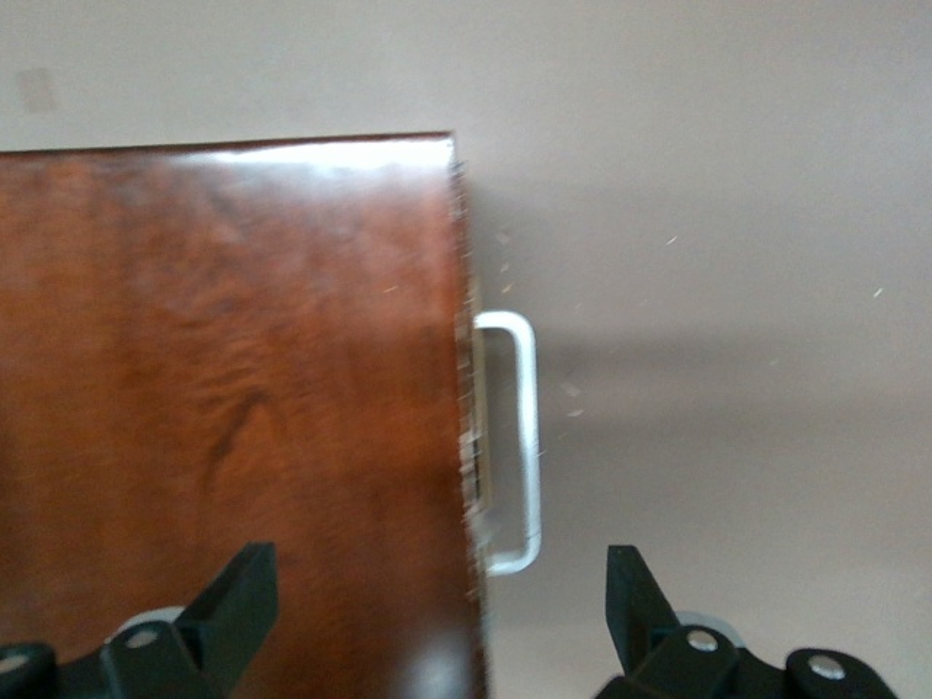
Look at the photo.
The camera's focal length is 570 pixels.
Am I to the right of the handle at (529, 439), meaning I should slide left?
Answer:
No.
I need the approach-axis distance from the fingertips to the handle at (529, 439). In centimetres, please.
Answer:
33.5 centimetres.
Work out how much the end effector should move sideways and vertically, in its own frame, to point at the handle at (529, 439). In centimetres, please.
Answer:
6.2 centimetres to the right, then 4.1 centimetres down.
